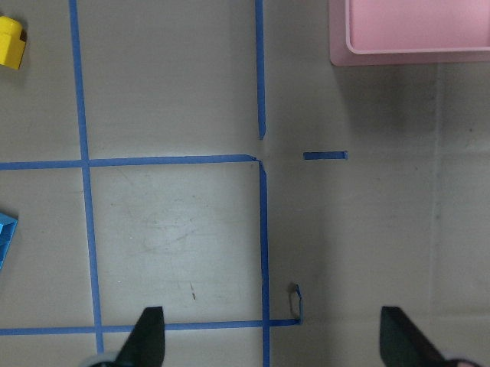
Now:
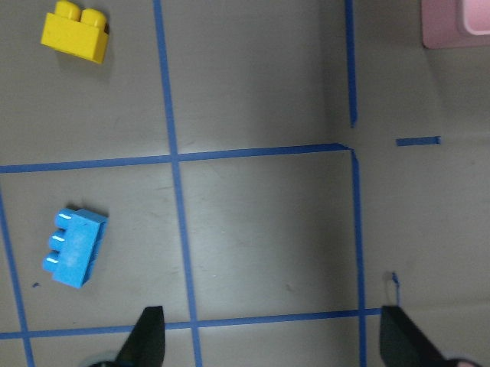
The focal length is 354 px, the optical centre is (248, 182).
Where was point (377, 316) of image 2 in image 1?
[281, 327]
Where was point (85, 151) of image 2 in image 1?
out of view
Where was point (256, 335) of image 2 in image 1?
hidden
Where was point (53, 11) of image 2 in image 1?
out of view
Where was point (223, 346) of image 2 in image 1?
hidden
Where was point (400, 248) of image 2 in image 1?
[303, 260]
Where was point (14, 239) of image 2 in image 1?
out of view
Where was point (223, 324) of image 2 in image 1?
[129, 329]
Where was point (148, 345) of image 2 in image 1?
on the gripper
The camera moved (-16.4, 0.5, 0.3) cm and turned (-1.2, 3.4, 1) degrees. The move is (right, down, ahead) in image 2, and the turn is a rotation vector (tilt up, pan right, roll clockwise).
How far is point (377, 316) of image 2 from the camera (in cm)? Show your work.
Same point in image 1: (281, 327)
Lens distortion: small
With the camera's turn undone = (281, 327) rotated by (1.2, -3.4, -1) degrees = (262, 317)
Disparity in x = 262 - 377 = -115 px
Pixels from centre = 262 - 248 = 14 px
Depth = (focal length × move right - pixels from centre × move ahead) / disparity = (354 × (-16.4) - 14 × 0.3) / (-115) = (-5805.6 - 4.2) / (-115) = -5809.8 / (-115) = 50.5 cm
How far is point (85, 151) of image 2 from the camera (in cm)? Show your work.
Same point in image 1: out of view, so can't triangulate
Depth ≈ 46.1 cm
